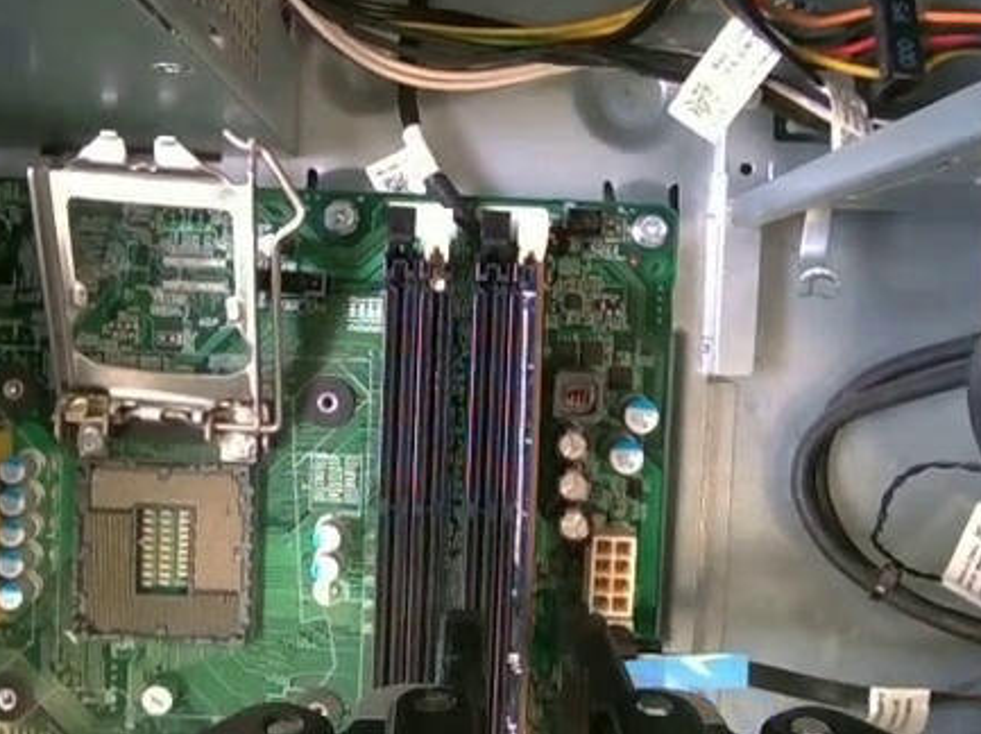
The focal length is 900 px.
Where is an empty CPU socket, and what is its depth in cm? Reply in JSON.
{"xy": [164, 560], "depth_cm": 21.3}
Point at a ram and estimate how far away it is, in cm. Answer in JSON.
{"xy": [524, 440], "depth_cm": 20.0}
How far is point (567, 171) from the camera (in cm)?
22.2
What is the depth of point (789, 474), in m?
0.230
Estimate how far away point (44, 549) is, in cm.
21.4
